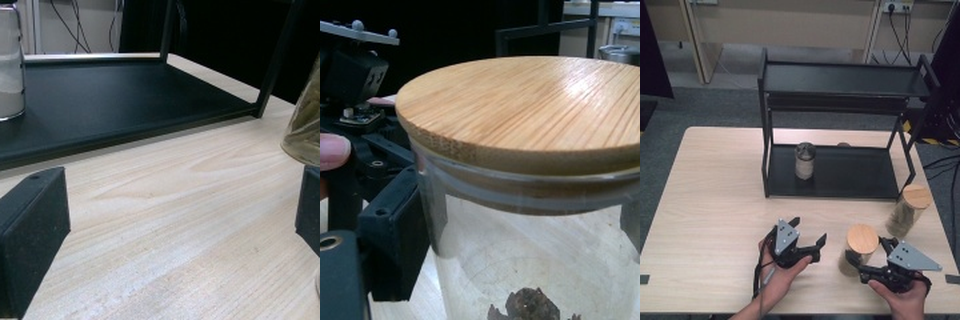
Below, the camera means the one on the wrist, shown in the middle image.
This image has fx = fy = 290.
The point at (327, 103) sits 191 mm from the camera.
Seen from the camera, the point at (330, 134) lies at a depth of 164 mm.
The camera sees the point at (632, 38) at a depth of 1505 mm.
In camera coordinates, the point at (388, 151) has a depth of 166 mm.
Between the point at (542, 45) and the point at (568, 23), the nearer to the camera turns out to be the point at (568, 23).
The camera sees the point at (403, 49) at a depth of 1195 mm.
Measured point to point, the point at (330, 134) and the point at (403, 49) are 1139 mm apart.
